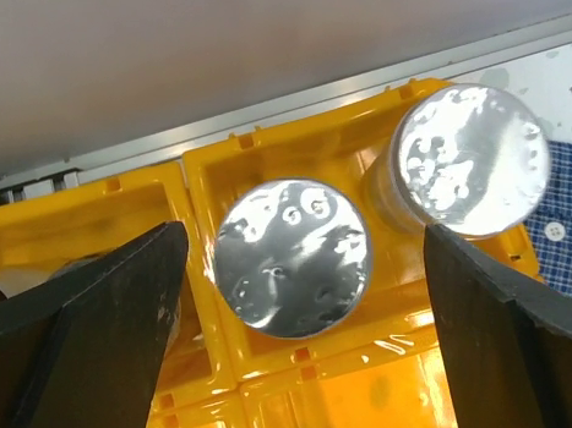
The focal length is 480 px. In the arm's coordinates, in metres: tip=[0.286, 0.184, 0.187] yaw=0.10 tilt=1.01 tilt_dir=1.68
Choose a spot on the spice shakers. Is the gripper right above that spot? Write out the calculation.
Spice shakers: at (292, 254)
Going straight down, the gripper lands at: (306, 237)
Error right in the image ≈ -0.005 m
Error up in the image ≈ -0.007 m
Image right, in the arm's axes = (cos(yaw), sin(yaw)) = (cos(0.10), sin(0.10)) = (0.995, 0.100)
Image up, in the arm's axes = (-sin(yaw), cos(yaw)) = (-0.100, 0.995)
Move = error right × image right + error up × image up = -0.005 × (0.995, 0.100) + (-0.007) × (-0.100, 0.995) = (-0.004, -0.007) m
Goal = tip + move = (0.286, 0.184) + (-0.004, -0.007) = (0.282, 0.177) m
Length of the move = √((-0.004)² + (-0.007)²) = 0.008 m
Lined up (within 0.02 m)? 0.008 < 0.02, so yes
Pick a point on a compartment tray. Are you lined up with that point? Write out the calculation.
Compartment tray: at (334, 411)
Going straight down, the gripper lands at: (306, 237)
Error right in the image ≈ 0.014 m
Error up in the image ≈ -0.108 m
Image right, in the arm's axes = (cos(yaw), sin(yaw)) = (cos(0.10), sin(0.10)) = (0.995, 0.100)
Image up, in the arm's axes = (-sin(yaw), cos(yaw)) = (-0.100, 0.995)
Move = error right × image right + error up × image up = 0.014 × (0.995, 0.100) + (-0.108) × (-0.100, 0.995) = (0.025, -0.106) m
Goal = tip + move = (0.286, 0.184) + (0.025, -0.106) = (0.311, 0.078) m
Length of the move = √(0.025² + (-0.106)²) = 0.109 m
Lined up (within 0.02 m)? 0.109 ≥ 0.02, so no
